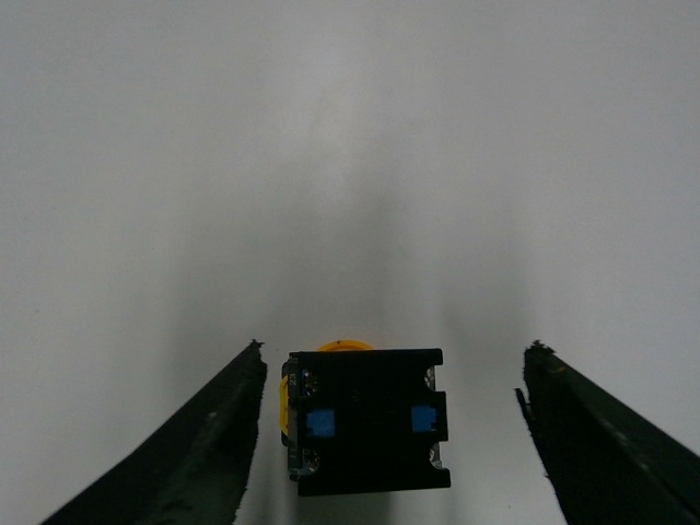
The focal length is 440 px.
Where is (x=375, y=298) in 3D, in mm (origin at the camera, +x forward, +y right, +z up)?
(175, 10, -12)

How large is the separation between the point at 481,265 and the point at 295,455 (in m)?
0.122

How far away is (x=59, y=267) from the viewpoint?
6.57 inches

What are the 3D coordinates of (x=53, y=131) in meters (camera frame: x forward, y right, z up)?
(0.181, -0.124, 0.057)

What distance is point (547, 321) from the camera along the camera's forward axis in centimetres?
18.0

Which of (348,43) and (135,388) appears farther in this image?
(348,43)

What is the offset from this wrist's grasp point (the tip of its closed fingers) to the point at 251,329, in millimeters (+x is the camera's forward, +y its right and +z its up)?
(66, -47, -2)

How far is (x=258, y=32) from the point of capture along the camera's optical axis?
20.2cm

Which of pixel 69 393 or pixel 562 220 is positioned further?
pixel 562 220

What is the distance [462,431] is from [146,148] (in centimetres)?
17.1

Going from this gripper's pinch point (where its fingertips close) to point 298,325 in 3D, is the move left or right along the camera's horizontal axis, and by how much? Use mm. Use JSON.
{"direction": "left", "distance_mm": 29}

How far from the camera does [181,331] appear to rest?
165mm

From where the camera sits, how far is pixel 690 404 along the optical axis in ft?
0.581

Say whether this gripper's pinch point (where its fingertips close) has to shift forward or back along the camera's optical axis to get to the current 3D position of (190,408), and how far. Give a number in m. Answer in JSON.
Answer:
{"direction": "back", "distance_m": 0.026}

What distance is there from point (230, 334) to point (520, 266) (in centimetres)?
12.2

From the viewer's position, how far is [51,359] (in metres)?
0.158

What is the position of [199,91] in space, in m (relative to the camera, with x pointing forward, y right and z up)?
(0.192, -0.066, 0.078)

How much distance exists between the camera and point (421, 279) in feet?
0.588

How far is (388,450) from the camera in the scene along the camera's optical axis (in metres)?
0.090

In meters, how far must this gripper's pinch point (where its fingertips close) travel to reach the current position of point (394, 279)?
0.079

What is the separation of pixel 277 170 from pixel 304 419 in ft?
0.402

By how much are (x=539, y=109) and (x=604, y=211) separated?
0.185ft

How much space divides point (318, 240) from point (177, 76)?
0.099 meters

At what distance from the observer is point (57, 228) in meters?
0.171

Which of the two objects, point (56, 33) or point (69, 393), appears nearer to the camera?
point (69, 393)
